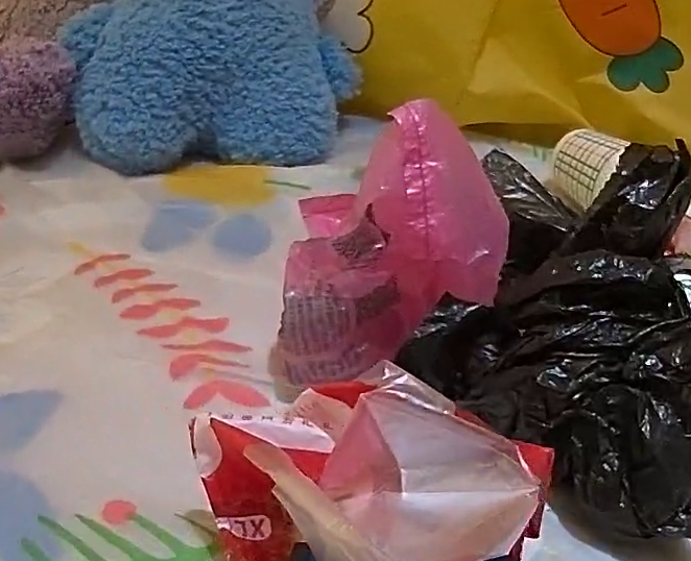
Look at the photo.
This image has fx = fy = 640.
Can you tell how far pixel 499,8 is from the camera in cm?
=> Around 43.4 cm
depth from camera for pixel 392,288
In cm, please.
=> Around 19.5 cm
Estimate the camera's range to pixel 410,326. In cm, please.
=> Around 20.4 cm
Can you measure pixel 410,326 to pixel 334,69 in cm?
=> Around 26.9 cm
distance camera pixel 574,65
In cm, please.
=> Around 49.2 cm
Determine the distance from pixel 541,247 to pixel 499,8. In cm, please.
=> Around 25.4 cm
